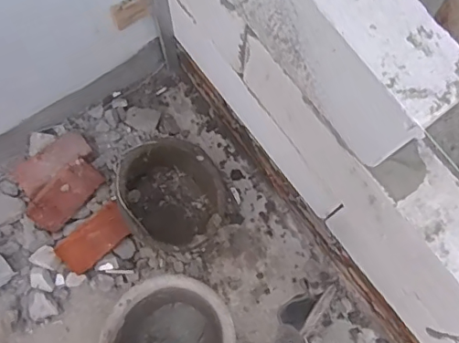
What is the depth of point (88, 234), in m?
1.235
